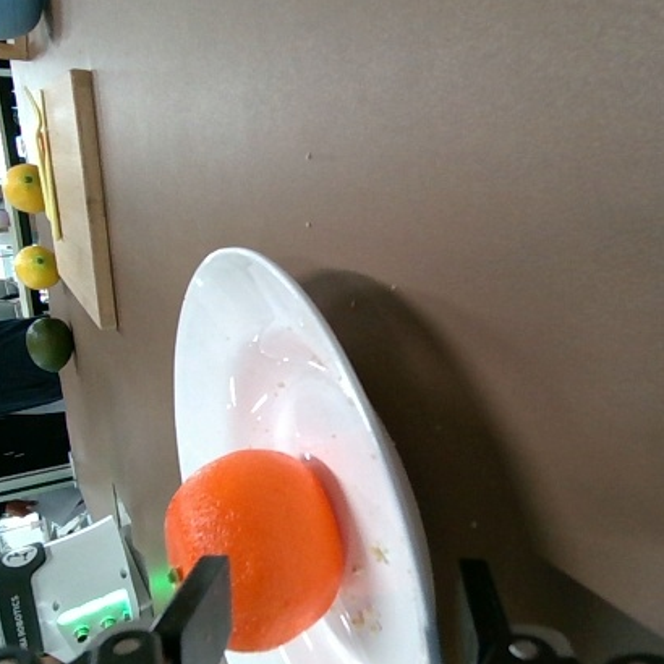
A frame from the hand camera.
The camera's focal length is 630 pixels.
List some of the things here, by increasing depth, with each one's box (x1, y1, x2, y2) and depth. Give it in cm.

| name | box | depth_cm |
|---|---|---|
| orange fruit | [165, 449, 343, 651] | 22.1 |
| wooden cutting board | [42, 70, 117, 329] | 64.4 |
| yellow knife | [24, 87, 62, 241] | 76.9 |
| yellow lemon | [3, 164, 45, 214] | 84.6 |
| yellow lemon | [13, 245, 60, 290] | 93.8 |
| green avocado | [26, 317, 74, 372] | 96.7 |

